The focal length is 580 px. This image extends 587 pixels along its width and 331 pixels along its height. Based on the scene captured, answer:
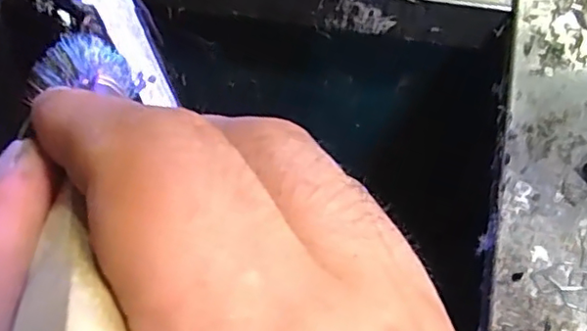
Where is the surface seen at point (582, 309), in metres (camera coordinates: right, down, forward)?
(0.141, 0.071, 0.274)

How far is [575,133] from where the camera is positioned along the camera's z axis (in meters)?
0.31

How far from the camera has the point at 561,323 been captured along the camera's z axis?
27.2 centimetres

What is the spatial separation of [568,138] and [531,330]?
0.354ft

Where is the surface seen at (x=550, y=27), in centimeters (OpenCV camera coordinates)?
(15.1, -8.0, 34.5)

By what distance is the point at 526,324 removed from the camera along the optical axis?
27.3cm

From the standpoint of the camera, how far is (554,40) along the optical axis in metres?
0.34

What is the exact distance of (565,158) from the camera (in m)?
0.31

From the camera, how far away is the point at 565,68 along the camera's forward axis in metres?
0.33

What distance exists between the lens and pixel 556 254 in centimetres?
28.7

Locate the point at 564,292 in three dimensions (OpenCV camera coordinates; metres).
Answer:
(0.133, 0.063, 0.278)

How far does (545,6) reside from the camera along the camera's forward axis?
0.35 meters

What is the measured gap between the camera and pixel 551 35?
0.34 meters
